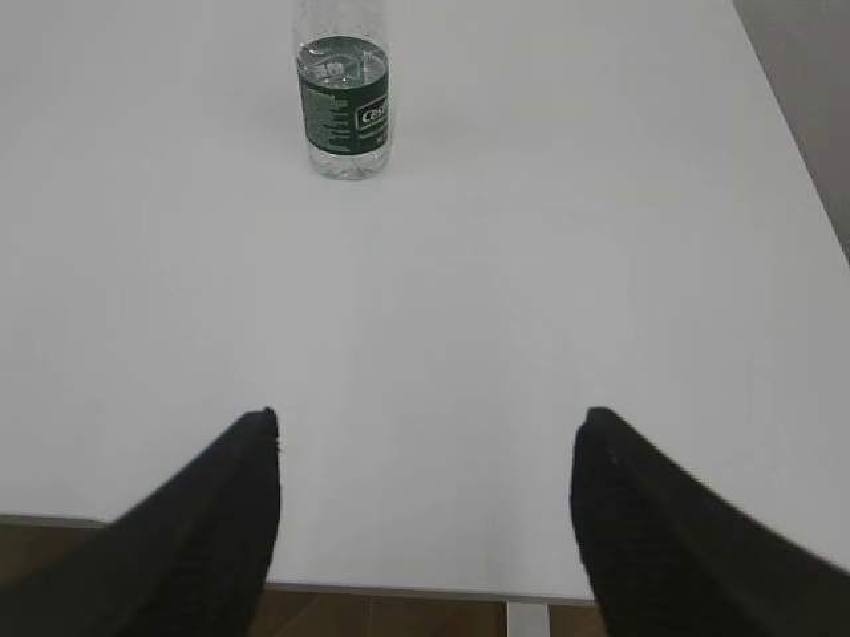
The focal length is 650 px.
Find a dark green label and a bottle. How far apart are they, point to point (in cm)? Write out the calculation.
Dark green label: pixel (347, 120), depth ≈ 42.9 cm
Bottle: pixel (340, 33), depth ≈ 39.4 cm
Gap in the image plane ≈ 4.2 cm
Depth gap = 42.9 − 39.4 = 3.5 cm
Total distance = √(gap in the image plane² + depth gap²) = √(4.2² + 3.5²) = 5.5 cm
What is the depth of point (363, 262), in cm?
42.9
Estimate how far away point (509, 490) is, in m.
0.339
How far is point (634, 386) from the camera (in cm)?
38.0
